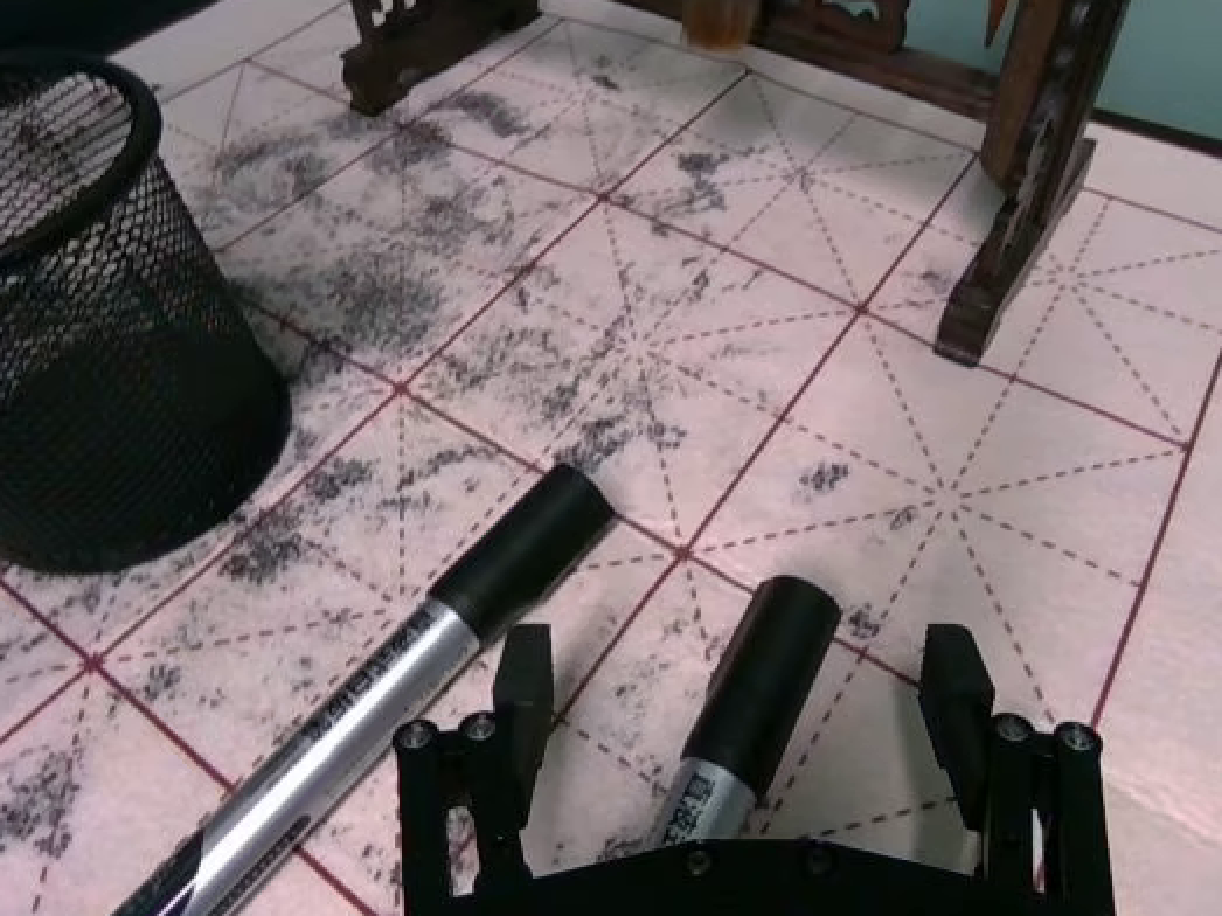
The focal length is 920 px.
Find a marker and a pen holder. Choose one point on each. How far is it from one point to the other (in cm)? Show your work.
Marker: pixel (419, 662), depth: about 20.0 cm
Pen holder: pixel (68, 342), depth: about 19.0 cm
Gap in the image plane: about 9.9 cm
Depth gap = 20.0 - 19.0 = 1.0 cm
Straight-line distance = sqrt(gap in the image plane^2 + depth gap^2) = sqrt(9.9^2 + 1.0^2) = 10.0 cm
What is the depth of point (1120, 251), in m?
0.304
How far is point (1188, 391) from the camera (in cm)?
26.3
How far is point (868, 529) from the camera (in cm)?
23.6
